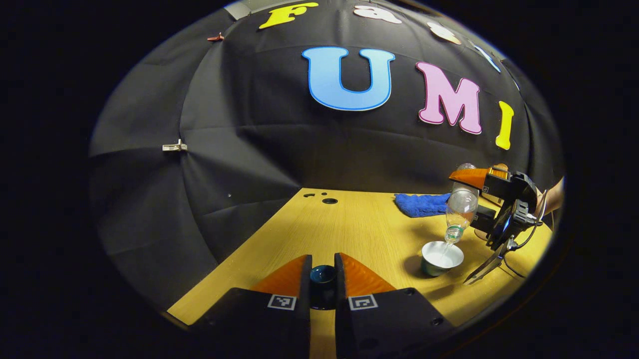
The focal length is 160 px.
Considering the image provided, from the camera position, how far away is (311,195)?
0.616m

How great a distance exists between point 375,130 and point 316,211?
369mm

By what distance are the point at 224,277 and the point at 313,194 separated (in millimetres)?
482

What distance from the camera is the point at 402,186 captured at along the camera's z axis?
60.1cm

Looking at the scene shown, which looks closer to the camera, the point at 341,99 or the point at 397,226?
the point at 397,226

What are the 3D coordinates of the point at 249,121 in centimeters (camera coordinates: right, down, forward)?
(-28.5, -27.8, 54.8)

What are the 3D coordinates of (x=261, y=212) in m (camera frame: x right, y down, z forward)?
(-0.266, 0.149, 0.670)

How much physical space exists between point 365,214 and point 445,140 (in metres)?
0.460

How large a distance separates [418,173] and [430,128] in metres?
0.211

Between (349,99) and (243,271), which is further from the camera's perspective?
(349,99)

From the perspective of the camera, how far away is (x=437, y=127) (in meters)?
0.449

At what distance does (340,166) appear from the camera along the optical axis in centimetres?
60.2

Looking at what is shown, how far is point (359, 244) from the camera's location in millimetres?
303

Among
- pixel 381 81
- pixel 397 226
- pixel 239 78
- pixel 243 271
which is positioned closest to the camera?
pixel 243 271

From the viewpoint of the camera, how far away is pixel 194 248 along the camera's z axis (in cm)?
41.0

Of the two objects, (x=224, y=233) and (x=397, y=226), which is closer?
(x=397, y=226)

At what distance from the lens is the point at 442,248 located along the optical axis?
20.4cm

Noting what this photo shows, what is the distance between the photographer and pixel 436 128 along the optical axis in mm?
452

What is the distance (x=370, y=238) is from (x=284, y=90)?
1.953 feet

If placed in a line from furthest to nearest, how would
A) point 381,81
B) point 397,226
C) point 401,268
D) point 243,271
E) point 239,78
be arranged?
point 239,78, point 381,81, point 397,226, point 401,268, point 243,271

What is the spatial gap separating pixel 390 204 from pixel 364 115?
1.207ft

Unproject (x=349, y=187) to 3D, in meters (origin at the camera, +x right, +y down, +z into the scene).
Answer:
(0.116, 0.022, 0.647)

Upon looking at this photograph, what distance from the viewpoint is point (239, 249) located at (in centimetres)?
25.3
